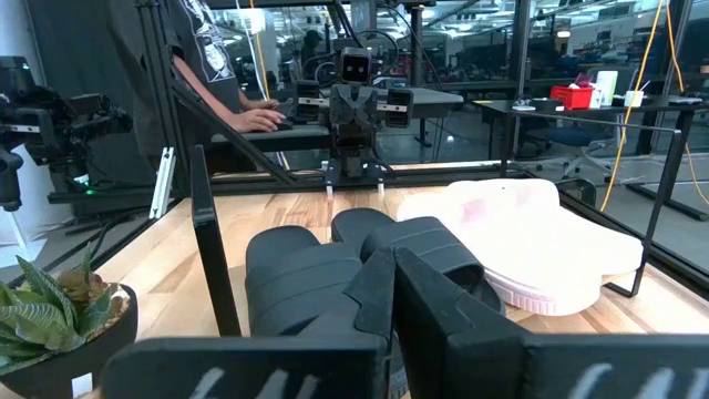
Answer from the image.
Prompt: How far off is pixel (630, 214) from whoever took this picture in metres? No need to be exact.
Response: 2.71 m

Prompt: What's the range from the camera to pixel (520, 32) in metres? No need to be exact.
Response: 3.65 m

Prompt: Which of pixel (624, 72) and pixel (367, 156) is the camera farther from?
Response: pixel (624, 72)

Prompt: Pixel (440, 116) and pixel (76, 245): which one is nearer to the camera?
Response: pixel (76, 245)

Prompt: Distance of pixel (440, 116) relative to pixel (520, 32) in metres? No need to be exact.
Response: 3.19 m

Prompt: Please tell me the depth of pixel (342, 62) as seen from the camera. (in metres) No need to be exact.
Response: 0.58 m

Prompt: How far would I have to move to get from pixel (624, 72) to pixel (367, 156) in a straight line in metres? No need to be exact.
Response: 2.59 m

